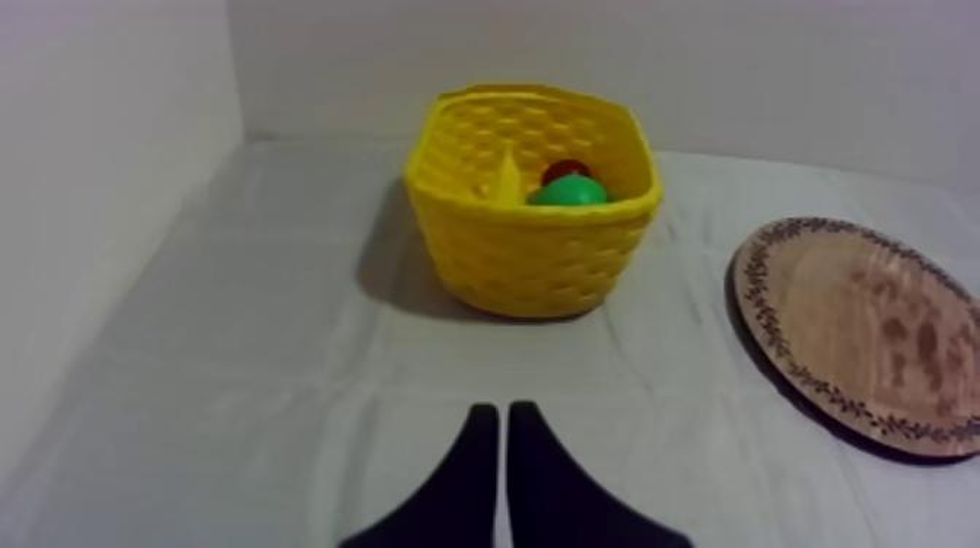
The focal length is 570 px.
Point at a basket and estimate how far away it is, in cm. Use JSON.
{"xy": [528, 260], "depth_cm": 40.1}
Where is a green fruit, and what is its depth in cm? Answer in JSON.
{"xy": [573, 191], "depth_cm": 49.2}
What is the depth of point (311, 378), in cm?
39.8
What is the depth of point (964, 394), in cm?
35.9
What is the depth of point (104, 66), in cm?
39.8
